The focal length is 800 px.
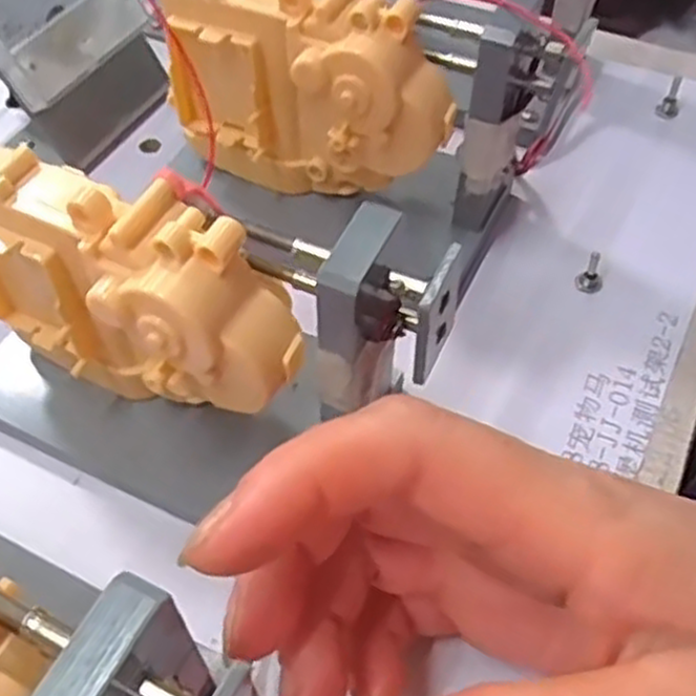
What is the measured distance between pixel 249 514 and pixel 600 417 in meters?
0.149

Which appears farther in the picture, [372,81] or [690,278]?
[690,278]

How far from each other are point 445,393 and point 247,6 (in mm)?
133

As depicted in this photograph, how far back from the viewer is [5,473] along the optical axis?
0.770ft

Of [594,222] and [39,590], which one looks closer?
[39,590]

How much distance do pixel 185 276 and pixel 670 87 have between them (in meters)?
0.246

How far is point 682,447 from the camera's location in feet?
0.797

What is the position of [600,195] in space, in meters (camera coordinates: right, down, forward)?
(0.095, -0.057, 0.308)

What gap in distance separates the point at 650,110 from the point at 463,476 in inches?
9.97

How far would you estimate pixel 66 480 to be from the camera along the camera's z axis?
0.771 feet

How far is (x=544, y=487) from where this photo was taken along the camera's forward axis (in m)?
0.147

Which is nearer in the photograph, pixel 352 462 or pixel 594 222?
pixel 352 462

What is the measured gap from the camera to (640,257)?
0.288m

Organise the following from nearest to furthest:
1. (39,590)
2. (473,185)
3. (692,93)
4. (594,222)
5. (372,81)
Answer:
(39,590) < (372,81) < (473,185) < (594,222) < (692,93)

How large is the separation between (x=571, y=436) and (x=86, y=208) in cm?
15.4

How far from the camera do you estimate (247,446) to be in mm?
236

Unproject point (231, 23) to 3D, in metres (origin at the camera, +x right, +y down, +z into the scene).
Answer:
(-0.036, -0.101, 0.252)

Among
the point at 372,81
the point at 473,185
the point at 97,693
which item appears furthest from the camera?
the point at 473,185

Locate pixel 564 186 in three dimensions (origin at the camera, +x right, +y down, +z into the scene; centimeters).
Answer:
(8.2, -6.2, 31.2)

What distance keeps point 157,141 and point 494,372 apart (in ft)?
0.553

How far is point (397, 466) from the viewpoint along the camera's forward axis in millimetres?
143

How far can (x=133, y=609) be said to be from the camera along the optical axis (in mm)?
128

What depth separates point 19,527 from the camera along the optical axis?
0.732 feet
